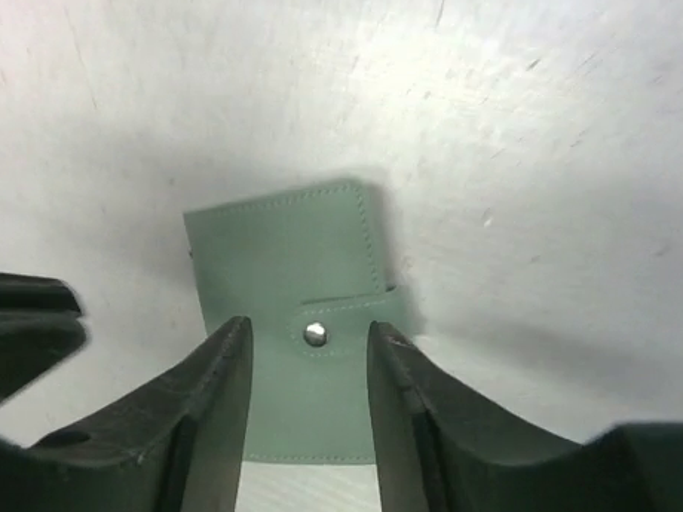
Operator: Give me the range from the camera to the surface at (24,382). In inches, please. Answer in a sentence.
Robot: The surface at (24,382) has a depth from the camera of 5.9 inches.
Operator: Tell me the distance from the viewpoint to the surface at (621,12). In inches, please. Answer in a sentence.
Robot: Seen from the camera, the surface at (621,12) lies at a depth of 7.1 inches.
Operator: I want to know how far the surface at (149,183) is from the camera. In inches, please. Answer in a sentence.
Robot: Judging by eye, the surface at (149,183) is 9.7 inches from the camera.
